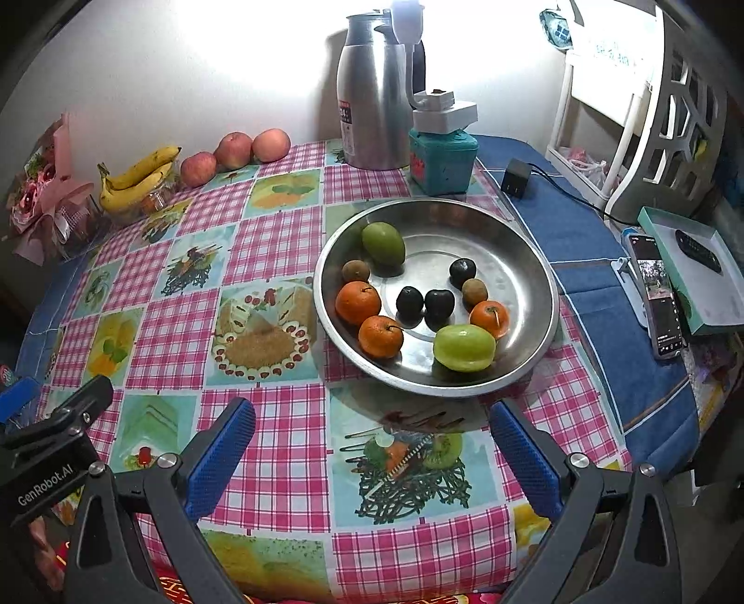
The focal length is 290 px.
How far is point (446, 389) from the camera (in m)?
0.19
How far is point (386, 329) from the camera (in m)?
0.23
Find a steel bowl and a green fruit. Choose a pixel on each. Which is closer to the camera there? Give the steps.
Steel bowl: at (440, 231), depth ≈ 32.2 cm
Green fruit: at (466, 349), depth ≈ 21.0 cm
Compare the depths: 21.0 < 32.2
Closer to the camera: green fruit
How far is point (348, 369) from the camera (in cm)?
24.3
